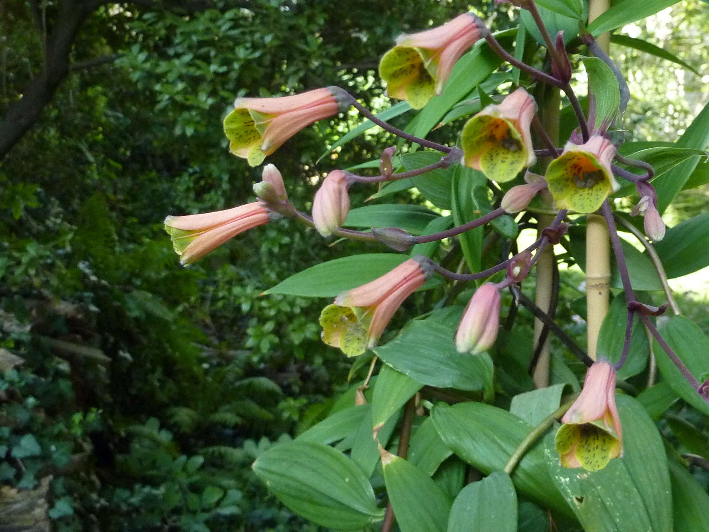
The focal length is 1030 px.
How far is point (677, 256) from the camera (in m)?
0.532
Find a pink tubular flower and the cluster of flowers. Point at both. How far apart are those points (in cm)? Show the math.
Pink tubular flower: at (277, 120), depth ≈ 43.4 cm
Cluster of flowers: at (488, 156), depth ≈ 39.9 cm
Gap across the image ≈ 9.0 cm
Depth gap = 43.4 - 39.9 = 3.5 cm
Straight-line distance = √(gap across the image² + depth gap²) = √(9.0² + 3.5²) = 9.7 cm
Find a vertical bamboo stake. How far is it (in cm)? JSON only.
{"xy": [596, 222], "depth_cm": 48.9}
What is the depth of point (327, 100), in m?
0.442
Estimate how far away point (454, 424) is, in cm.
46.8
